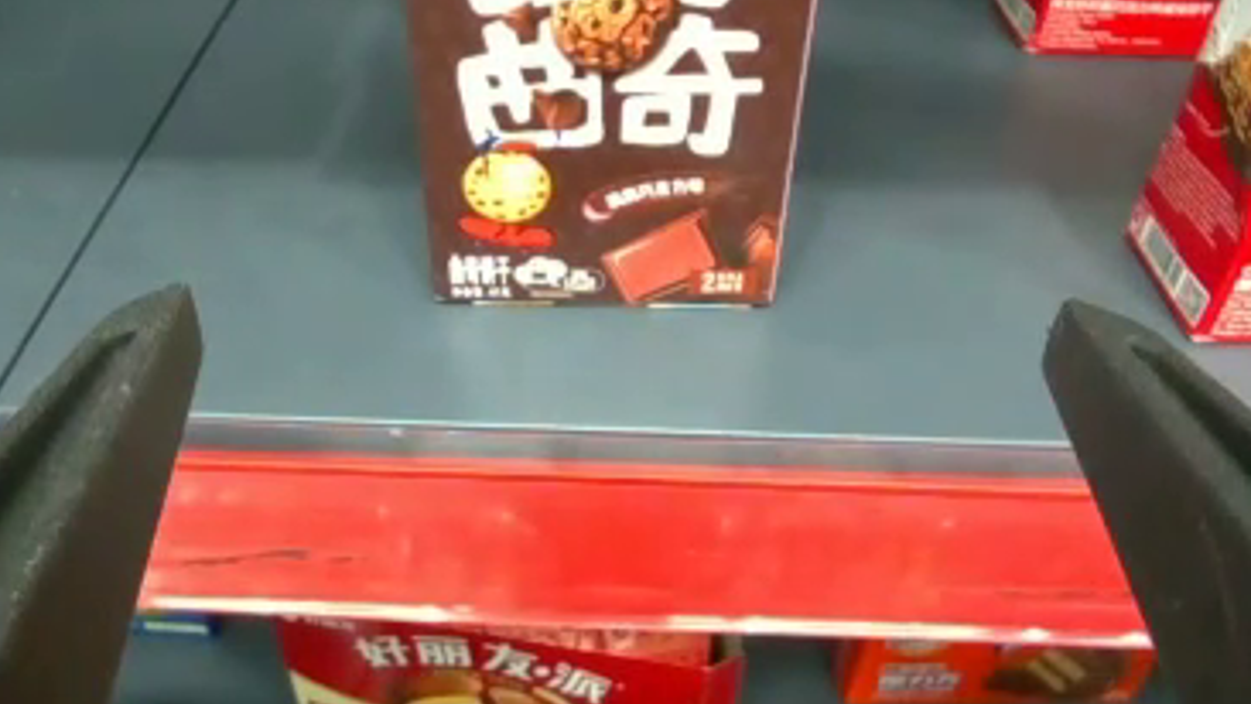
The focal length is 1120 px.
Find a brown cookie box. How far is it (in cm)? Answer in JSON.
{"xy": [610, 22], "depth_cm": 21.8}
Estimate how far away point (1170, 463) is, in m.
0.097
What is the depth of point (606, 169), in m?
0.242
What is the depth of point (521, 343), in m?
0.263
